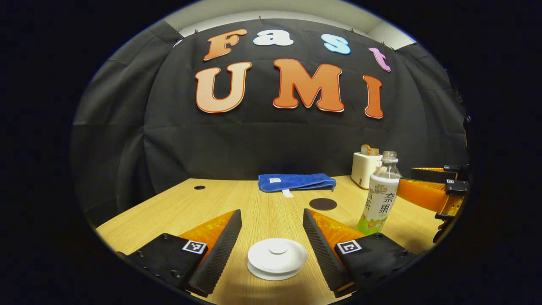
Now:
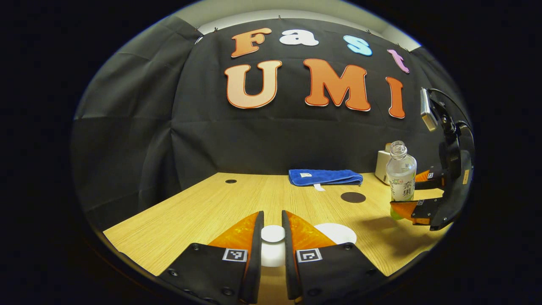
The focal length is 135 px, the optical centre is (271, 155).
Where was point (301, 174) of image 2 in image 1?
[270, 180]
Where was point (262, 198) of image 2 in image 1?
[226, 204]
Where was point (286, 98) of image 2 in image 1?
[255, 101]
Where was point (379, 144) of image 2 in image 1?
[354, 146]
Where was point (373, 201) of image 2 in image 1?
[344, 208]
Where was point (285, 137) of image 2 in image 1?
[252, 141]
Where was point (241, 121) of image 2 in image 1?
[209, 126]
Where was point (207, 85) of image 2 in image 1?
[179, 89]
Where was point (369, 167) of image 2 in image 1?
[345, 170]
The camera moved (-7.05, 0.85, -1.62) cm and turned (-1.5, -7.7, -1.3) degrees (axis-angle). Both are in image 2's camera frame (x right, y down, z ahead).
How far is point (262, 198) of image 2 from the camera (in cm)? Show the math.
In image 1: (226, 204)
Lens distortion: too large to triangulate
Depth ≈ 45.3 cm
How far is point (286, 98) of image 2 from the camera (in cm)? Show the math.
In image 1: (255, 101)
Lens distortion: too large to triangulate
Depth ≈ 61.3 cm
